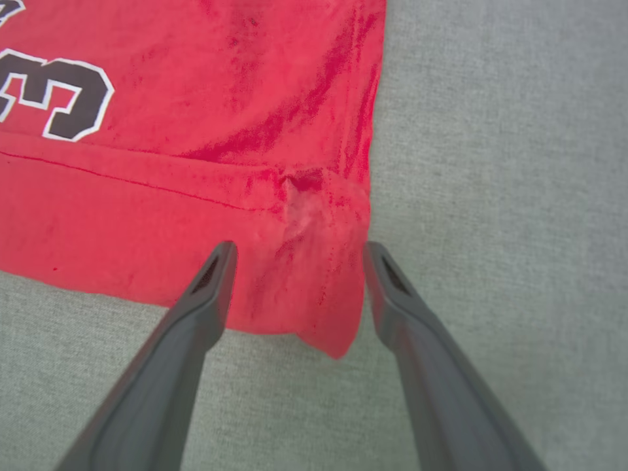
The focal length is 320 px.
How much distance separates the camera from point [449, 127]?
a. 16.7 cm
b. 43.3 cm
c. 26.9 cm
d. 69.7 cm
a.
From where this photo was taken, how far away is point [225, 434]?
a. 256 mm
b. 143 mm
b.
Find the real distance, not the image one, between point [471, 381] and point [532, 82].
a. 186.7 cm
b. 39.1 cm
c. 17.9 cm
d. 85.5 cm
c.
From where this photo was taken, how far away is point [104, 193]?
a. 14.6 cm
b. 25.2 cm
a.
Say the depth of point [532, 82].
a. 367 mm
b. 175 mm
b.
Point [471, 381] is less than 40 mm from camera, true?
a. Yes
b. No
b.
